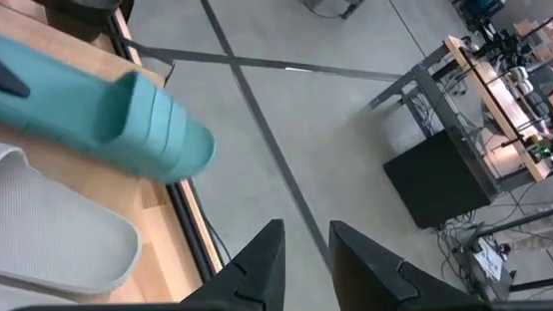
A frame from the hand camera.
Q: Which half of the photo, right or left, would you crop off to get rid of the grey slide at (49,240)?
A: left
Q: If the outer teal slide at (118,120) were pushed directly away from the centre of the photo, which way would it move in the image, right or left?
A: left
